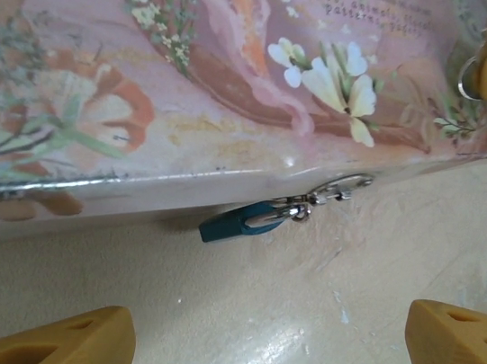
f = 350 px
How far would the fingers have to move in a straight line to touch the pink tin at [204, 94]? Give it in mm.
The gap is 60 millimeters.
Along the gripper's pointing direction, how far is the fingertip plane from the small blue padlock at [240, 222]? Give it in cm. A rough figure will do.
The small blue padlock at [240, 222] is 3 centimeters ahead.
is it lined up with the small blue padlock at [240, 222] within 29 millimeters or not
yes
